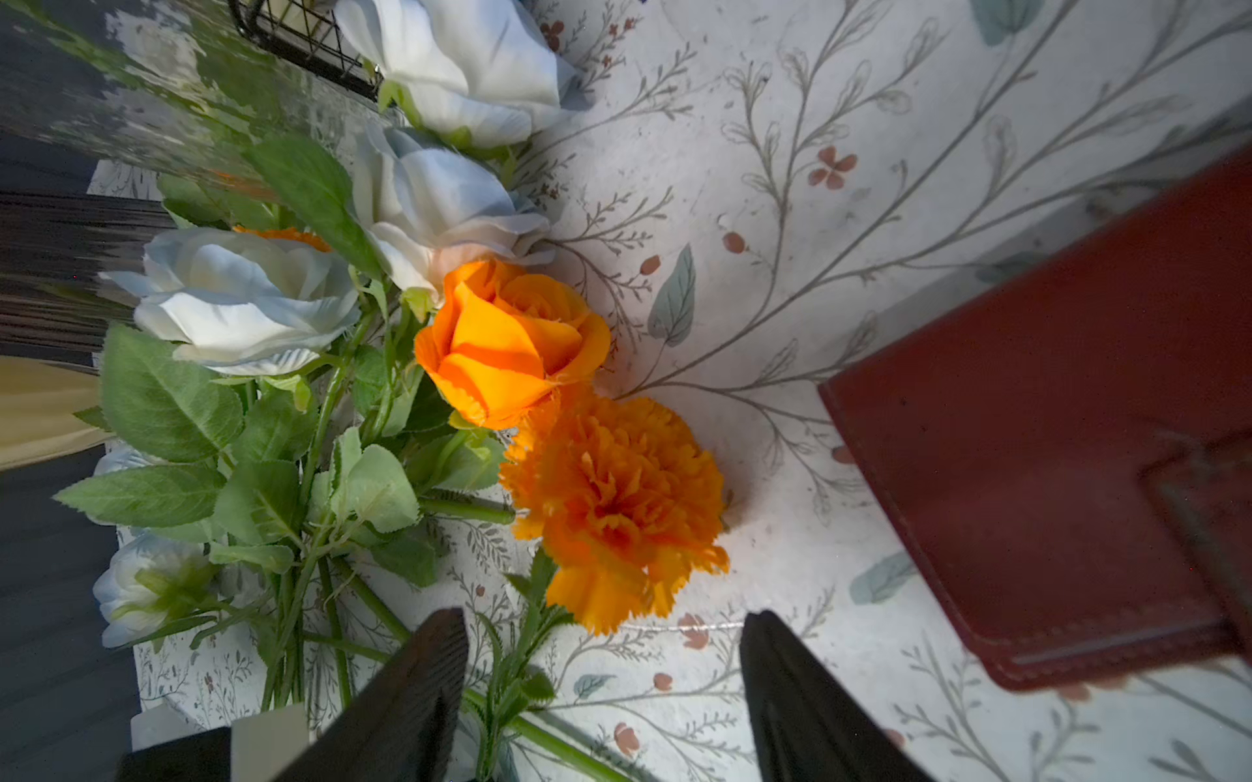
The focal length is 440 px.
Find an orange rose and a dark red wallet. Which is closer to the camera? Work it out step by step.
Orange rose: pixel (515, 340), depth ≈ 13.6 cm
Dark red wallet: pixel (1045, 430), depth ≈ 9.2 cm
Depths: 9.2 < 13.6
Answer: dark red wallet
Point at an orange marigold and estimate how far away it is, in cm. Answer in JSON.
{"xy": [610, 474], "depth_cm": 13.2}
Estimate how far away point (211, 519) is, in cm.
22.1
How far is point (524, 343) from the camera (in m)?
0.136
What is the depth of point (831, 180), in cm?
13.1
